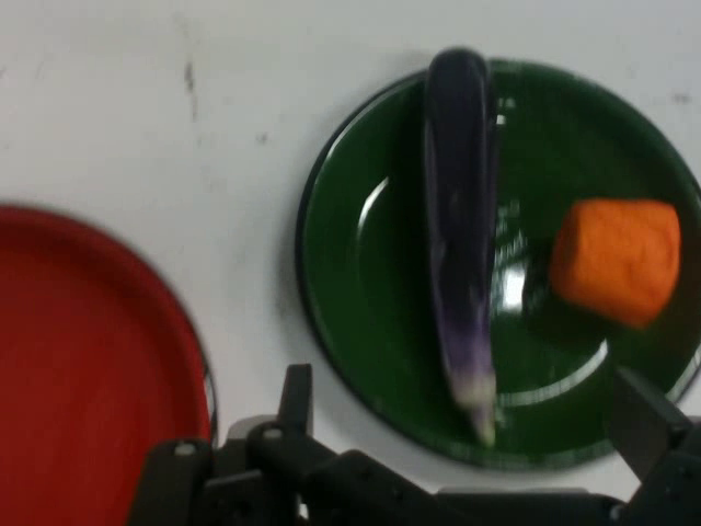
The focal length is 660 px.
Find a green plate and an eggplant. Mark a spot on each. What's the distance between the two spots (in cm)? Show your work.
Green plate: at (362, 274), depth ~ 36.7 cm
Eggplant: at (460, 219), depth ~ 33.6 cm
Difference across the image ~ 5.7 cm
Depth difference = 36.7 - 33.6 = 3.1 cm
Straight-line distance = sqrt(difference across the image**2 + depth difference**2) = sqrt(5.7**2 + 3.1**2) = 6.5 cm
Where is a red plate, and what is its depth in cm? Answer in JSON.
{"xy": [88, 362], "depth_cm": 34.8}
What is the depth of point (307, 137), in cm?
38.7
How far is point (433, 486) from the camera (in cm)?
35.7
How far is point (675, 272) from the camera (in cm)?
32.7
